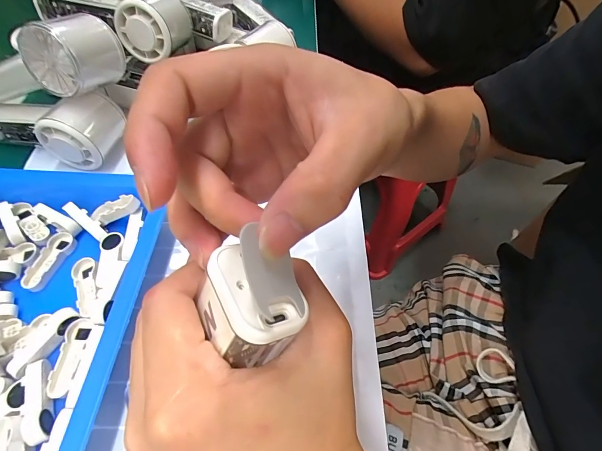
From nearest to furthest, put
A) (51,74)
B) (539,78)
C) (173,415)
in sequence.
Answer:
(173,415), (539,78), (51,74)

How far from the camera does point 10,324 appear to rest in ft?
0.79

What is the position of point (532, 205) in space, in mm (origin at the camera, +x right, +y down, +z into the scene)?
(810, -68, 1173)

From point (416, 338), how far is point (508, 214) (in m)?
1.02

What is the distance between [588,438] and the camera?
25.6 cm

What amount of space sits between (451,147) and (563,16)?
0.56 meters

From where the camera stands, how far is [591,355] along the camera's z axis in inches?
10.31

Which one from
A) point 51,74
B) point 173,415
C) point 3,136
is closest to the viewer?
point 173,415

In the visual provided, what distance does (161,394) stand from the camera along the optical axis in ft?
0.34

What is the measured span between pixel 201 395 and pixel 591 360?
30.6 cm

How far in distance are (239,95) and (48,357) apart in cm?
23.2

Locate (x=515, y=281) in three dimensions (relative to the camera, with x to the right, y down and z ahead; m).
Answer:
(0.237, 0.062, 0.370)

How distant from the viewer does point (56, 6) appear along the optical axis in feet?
1.15

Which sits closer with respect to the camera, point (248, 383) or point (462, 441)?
point (248, 383)

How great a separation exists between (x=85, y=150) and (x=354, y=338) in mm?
287

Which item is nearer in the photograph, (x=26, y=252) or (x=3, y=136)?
(x=26, y=252)

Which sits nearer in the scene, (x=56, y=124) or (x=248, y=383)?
(x=248, y=383)

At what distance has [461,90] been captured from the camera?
1.010ft

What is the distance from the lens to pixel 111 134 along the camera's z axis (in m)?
0.34

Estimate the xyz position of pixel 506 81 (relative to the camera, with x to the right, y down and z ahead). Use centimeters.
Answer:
(17.2, -12.1, 28.1)

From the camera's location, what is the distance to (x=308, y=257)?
11.01 inches

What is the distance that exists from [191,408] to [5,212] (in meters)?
0.29

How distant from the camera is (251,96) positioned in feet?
0.40
